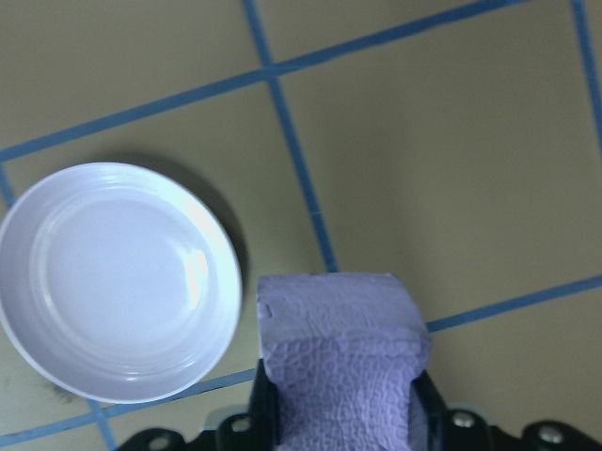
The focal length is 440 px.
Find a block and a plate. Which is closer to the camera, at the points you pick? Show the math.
Block: pixel (339, 366), depth ~ 13.6 cm
Plate: pixel (113, 282), depth ~ 36.4 cm
Comparison: 13.6 < 36.4
Closer to the camera: block
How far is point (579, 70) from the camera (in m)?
0.340
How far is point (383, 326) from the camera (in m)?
0.141
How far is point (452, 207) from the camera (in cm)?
35.7
